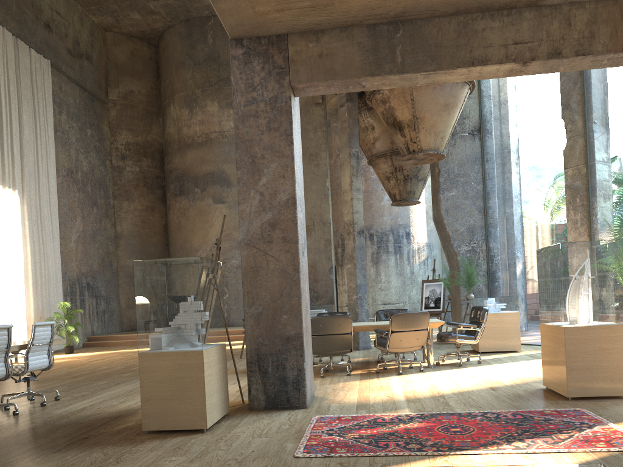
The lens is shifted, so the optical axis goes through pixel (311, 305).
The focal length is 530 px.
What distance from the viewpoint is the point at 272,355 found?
553cm

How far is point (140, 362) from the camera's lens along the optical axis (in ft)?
15.5

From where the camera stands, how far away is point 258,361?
5548mm

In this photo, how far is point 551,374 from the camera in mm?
5649

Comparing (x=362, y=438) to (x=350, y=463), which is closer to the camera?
(x=350, y=463)

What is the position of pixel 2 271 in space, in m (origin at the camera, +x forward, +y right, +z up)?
(13.46, -7.77, 0.86)

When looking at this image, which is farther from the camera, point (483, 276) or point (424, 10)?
point (483, 276)

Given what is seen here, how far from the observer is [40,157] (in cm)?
1526

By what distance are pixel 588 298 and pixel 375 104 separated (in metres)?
26.7

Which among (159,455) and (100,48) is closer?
(159,455)

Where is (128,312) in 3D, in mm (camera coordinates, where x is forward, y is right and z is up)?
(20105, -6875, -267)

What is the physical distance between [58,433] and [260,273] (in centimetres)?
243

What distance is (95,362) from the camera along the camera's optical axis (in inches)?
471

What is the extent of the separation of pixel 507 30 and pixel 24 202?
13326 mm

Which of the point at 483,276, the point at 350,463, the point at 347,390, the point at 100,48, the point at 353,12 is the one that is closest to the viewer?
the point at 350,463

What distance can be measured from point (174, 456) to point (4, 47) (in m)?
14.5

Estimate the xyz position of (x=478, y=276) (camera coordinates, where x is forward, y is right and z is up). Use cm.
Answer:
(1157, 361, 64)

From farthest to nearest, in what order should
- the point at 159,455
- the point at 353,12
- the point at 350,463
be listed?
the point at 353,12, the point at 159,455, the point at 350,463

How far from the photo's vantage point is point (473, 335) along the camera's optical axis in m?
8.14

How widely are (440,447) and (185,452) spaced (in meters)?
1.90

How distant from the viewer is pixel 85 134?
59.5 feet

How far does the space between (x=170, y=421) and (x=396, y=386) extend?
296 cm

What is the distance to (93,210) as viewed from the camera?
18401mm
